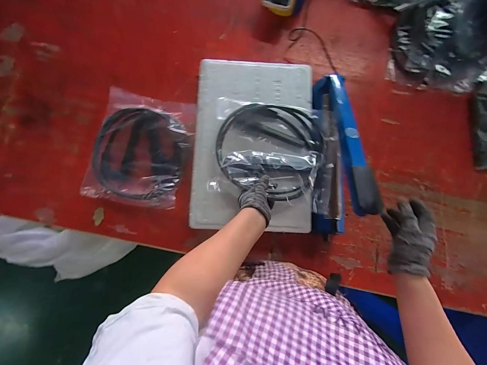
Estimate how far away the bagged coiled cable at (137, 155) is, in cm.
61.0
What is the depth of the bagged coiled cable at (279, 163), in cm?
56.1
